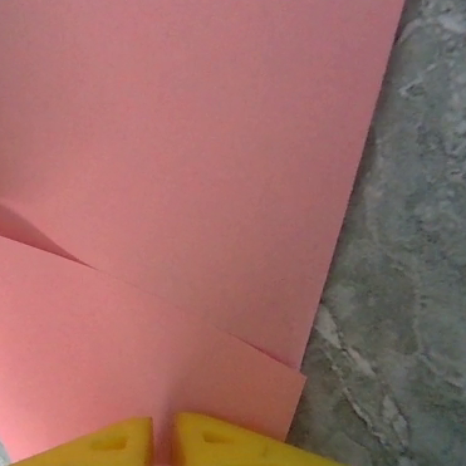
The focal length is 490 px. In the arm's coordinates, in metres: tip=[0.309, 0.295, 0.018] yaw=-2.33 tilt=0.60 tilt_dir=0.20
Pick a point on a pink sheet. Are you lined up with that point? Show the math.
Pink sheet: pixel (161, 140)
Spot straight below the gripper: (168, 438)
Gap right in the picture ~ 0.001 m
Gap up in the picture ~ 0.056 m
Picture right, in the arm's axes = (cos(yaw), sin(yaw)) = (cos(-2.33), sin(-2.33)) = (-0.688, -0.725)
Picture up, in the arm's axes = (-sin(yaw), cos(yaw)) = (0.725, -0.688)
Move = gap right * picture right + gap up * picture up = 0.001 * (-0.688, -0.725) + 0.056 * (0.725, -0.688) = (0.040, -0.039) m
Goal = tip + move = (0.309, 0.295) + (0.040, -0.039) = (0.349, 0.256) m
Distance to move = sqrt(0.040**2 + (-0.039)**2) = 0.056 m
Lined up (within 0.02 m)? 0.056 >= 0.02, so no
